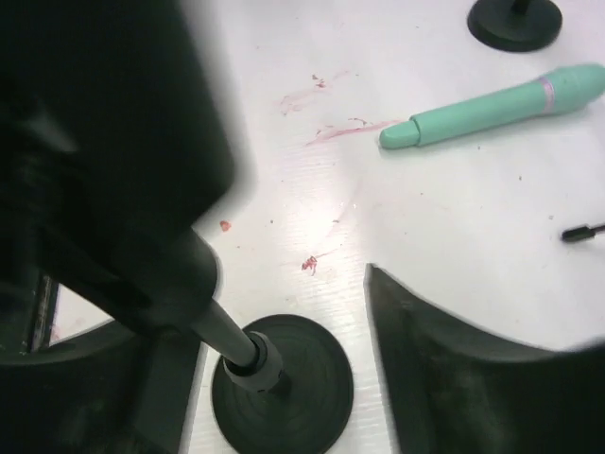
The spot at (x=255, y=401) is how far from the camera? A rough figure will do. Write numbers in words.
two hundred seventy-nine millimetres
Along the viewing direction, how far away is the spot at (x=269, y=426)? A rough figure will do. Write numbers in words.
two hundred seventy-two millimetres
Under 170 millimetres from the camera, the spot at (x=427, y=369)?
yes
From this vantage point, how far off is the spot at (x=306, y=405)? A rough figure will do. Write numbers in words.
two hundred seventy-six millimetres
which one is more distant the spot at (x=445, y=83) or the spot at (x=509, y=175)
the spot at (x=445, y=83)
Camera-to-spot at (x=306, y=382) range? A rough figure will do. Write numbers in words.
two hundred eighty-three millimetres
